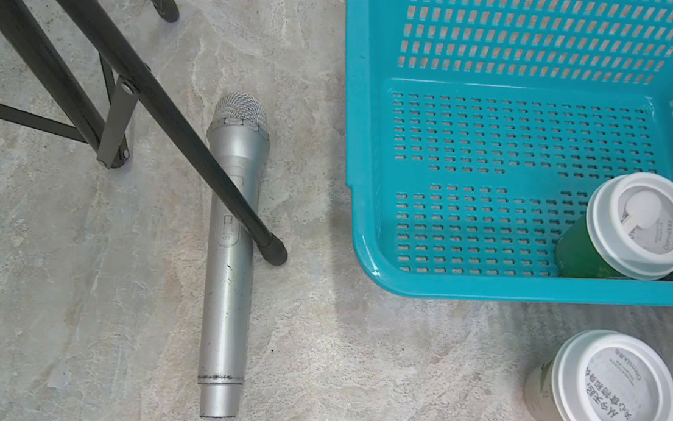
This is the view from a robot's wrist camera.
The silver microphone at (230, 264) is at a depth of 294 mm.
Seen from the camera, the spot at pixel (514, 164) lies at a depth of 376 mm.
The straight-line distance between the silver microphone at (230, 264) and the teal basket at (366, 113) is 136 mm.
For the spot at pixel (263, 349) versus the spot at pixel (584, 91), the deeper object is the spot at pixel (584, 91).
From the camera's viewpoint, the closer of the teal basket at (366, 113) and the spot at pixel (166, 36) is the teal basket at (366, 113).
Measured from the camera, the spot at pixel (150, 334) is 300 mm away.
